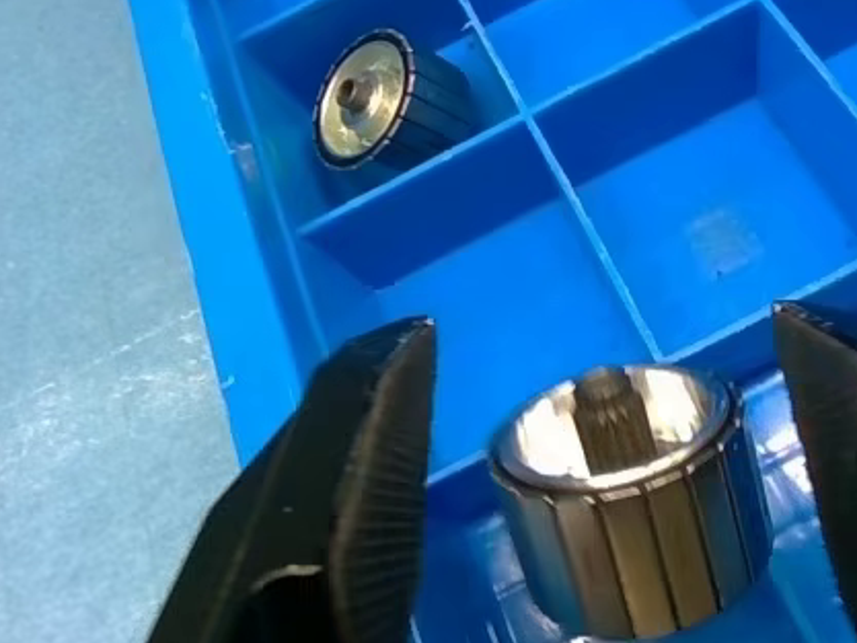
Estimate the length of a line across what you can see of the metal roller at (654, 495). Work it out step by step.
Actual size ≈ 3.3 cm
Opposite edges: (511, 532), (752, 471)
Apparent size = √((752 - 511)² + (532 - 471)²) = 249 px
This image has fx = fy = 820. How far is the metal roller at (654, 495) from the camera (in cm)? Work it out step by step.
Distance = focal length × actual size / apparent size = 820 × 3.3 / 249 = 10.9 cm
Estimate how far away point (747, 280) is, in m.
0.17
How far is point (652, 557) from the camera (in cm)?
10.1
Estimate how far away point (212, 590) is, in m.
0.06
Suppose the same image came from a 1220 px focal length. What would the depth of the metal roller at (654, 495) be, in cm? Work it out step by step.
Distance = focal length × actual size / apparent size = 1220 × 3.3 / 249 = 16.2 cm
